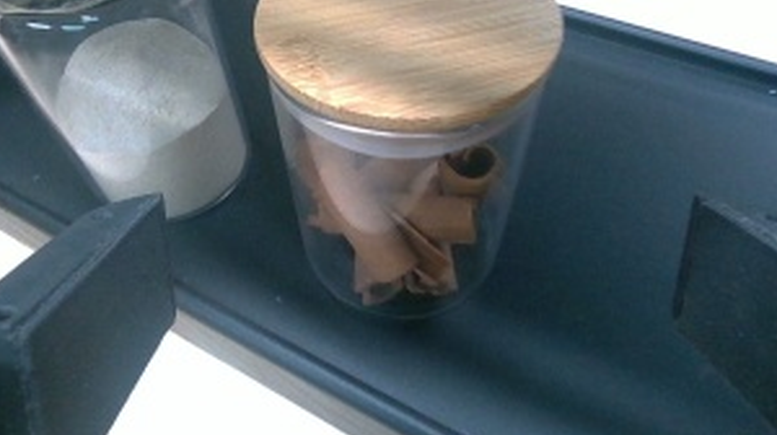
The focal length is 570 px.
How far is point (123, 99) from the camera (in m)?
0.156
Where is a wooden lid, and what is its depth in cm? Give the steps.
Pixel: (407, 22)
Opposite edges: (255, 32), (560, 32)
Size in pixels = 560 - 255 = 305 px
True size: about 6.5 cm
Depth = focal length * true size / size in pixels = 570 * 6.5 / 305 = 12.1 cm
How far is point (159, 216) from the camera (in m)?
0.089
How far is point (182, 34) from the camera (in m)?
0.153
